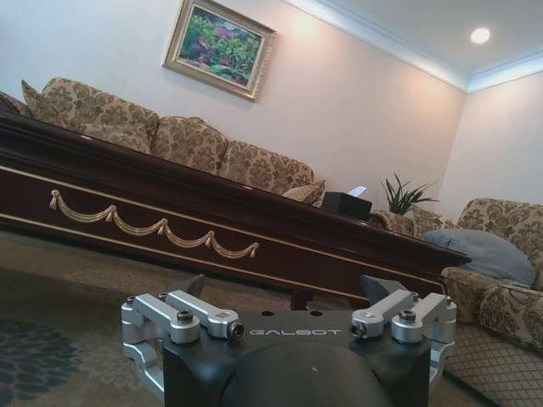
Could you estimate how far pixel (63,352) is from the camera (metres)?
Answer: 0.8 meters
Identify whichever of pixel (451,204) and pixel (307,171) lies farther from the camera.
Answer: pixel (451,204)
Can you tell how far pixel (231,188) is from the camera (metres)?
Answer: 0.7 meters
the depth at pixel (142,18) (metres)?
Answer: 2.6 meters
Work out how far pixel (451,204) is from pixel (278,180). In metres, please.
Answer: 1.9 meters
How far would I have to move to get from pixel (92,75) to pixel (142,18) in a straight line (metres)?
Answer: 0.6 meters
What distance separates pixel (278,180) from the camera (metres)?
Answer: 2.6 meters
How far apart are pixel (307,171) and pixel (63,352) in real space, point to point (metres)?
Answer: 2.2 meters
